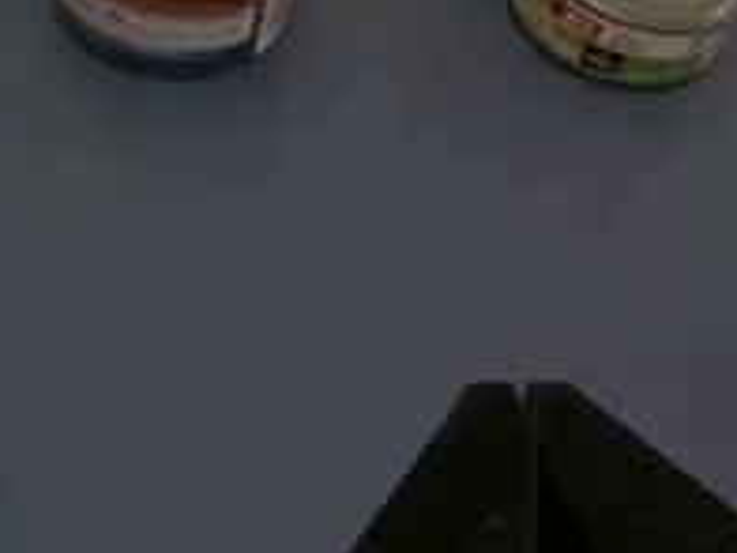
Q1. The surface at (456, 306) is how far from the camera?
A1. 36.7 centimetres

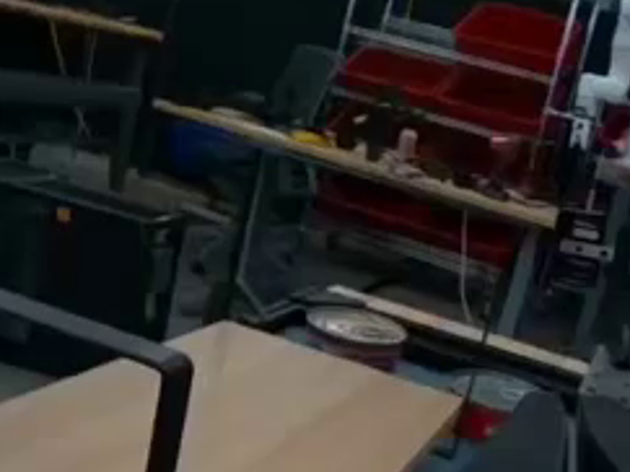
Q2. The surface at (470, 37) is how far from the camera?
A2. 352.3 centimetres

